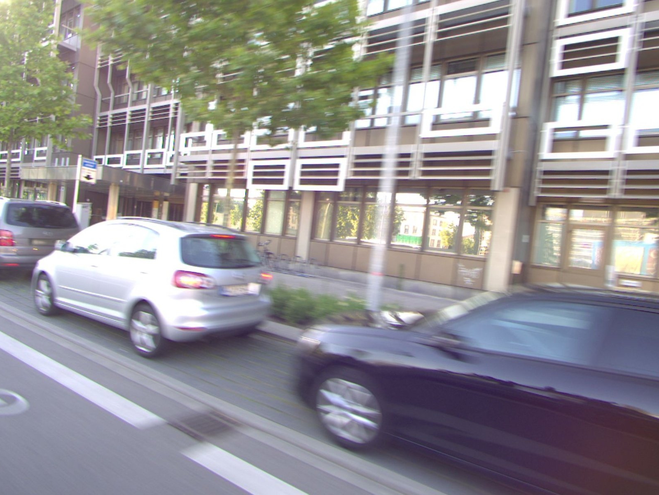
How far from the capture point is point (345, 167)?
14.0 metres

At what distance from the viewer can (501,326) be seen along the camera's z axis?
3.97 metres

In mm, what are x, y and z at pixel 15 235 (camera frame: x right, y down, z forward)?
(-6224, -228, 8261)

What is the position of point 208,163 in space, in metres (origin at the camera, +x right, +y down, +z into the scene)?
(-5.39, -3.58, 18.40)

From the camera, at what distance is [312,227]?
16.0 m

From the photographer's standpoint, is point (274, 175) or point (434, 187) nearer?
point (434, 187)

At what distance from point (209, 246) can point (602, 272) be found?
1247 cm

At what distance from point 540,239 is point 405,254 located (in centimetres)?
467

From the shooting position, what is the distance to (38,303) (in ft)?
20.8

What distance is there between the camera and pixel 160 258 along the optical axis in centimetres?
491

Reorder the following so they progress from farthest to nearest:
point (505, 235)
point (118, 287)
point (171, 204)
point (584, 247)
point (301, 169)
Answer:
point (171, 204) → point (301, 169) → point (584, 247) → point (505, 235) → point (118, 287)

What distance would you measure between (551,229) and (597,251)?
152cm

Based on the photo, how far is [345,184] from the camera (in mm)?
15185

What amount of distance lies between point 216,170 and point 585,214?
47.3 feet

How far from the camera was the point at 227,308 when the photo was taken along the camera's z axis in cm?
504

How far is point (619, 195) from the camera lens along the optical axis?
37.3 ft

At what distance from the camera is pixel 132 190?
22995 mm

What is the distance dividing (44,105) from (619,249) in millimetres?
20117

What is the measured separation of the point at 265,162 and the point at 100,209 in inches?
820

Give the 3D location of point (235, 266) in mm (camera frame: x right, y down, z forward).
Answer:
(-1190, 231, 5185)

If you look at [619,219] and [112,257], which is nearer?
[112,257]

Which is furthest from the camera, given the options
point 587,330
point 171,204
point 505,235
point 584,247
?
point 171,204

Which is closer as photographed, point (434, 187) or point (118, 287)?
point (118, 287)
